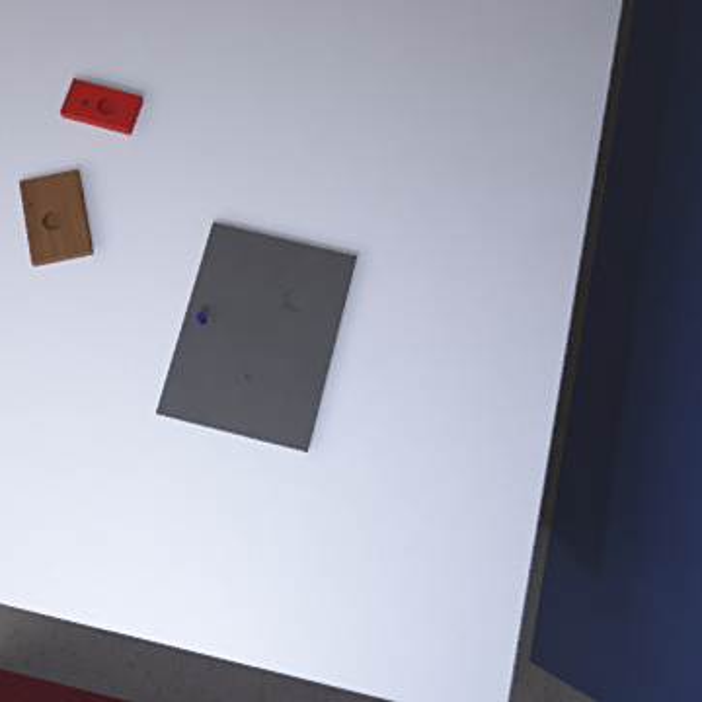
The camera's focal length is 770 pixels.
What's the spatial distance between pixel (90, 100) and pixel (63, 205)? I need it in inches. 4
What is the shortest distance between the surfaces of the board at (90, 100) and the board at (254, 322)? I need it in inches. 5
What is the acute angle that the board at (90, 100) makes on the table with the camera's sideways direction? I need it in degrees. 15
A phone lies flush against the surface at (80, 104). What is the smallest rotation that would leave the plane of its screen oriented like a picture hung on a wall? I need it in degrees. 90
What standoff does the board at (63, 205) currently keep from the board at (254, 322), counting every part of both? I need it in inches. 4
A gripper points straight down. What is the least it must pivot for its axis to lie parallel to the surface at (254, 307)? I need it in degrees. 90
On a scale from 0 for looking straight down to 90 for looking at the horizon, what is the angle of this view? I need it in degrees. 13
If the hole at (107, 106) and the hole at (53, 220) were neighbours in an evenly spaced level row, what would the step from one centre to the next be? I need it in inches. 5
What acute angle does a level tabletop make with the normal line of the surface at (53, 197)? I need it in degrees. 90
